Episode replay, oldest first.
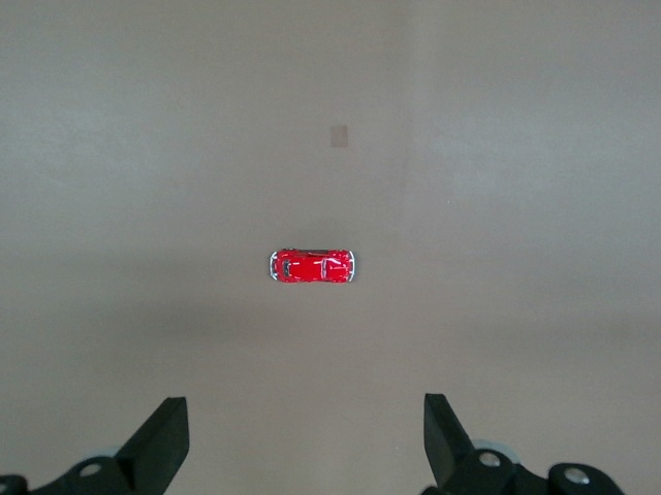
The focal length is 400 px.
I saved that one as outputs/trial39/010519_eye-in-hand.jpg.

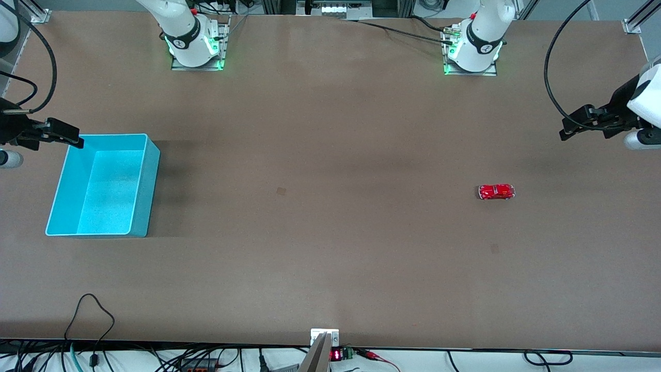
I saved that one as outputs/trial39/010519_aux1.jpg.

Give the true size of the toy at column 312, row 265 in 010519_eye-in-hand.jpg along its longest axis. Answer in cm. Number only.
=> 11.9
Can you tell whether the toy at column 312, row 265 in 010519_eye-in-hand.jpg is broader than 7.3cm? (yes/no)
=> No.
